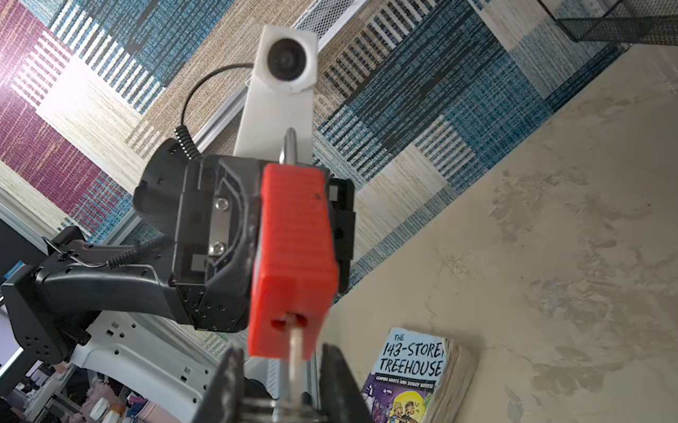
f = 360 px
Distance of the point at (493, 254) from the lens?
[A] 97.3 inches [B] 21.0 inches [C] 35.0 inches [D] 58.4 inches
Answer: B
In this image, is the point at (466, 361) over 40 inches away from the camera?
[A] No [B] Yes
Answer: A
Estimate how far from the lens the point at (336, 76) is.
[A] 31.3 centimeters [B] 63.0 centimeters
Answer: B
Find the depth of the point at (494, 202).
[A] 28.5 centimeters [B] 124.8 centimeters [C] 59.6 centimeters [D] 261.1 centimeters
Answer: C
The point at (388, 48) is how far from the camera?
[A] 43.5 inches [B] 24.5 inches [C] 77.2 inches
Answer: B
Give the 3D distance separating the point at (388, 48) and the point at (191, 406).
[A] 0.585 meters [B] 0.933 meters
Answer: A
